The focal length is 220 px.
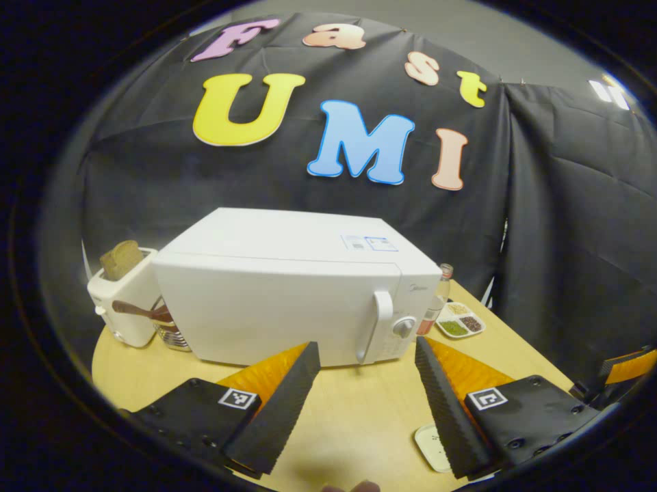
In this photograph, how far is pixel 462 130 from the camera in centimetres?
73.3

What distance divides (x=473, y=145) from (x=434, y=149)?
24.9 centimetres

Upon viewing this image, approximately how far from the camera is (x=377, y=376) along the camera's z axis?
36.5 centimetres

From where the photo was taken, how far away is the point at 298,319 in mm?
301

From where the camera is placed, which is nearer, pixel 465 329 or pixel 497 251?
pixel 465 329

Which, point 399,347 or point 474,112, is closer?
point 399,347

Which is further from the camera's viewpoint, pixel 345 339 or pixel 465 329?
pixel 465 329

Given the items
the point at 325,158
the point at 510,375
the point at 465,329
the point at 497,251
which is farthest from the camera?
the point at 497,251

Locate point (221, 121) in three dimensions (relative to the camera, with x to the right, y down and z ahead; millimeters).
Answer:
(-375, -454, 538)

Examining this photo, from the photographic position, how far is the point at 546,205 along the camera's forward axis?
56.1cm

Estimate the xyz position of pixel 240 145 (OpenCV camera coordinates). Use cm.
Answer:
(-29.8, -36.0, 59.6)

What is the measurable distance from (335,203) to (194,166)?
1.725 feet

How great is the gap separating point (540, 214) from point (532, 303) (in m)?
0.46

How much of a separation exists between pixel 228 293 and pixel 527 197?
1.13m

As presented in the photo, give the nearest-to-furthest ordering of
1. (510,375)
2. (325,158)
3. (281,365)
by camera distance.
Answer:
(281,365)
(510,375)
(325,158)

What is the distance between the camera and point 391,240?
1.349ft

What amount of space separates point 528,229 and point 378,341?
88.4 cm

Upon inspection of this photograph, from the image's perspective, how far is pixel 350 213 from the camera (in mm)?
788

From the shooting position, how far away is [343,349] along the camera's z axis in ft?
1.15

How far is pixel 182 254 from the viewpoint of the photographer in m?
0.26

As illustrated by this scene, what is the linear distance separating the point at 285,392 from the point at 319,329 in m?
0.24

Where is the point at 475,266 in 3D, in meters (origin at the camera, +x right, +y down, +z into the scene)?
(0.729, 0.119, 0.904)

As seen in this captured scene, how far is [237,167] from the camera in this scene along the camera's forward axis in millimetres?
620
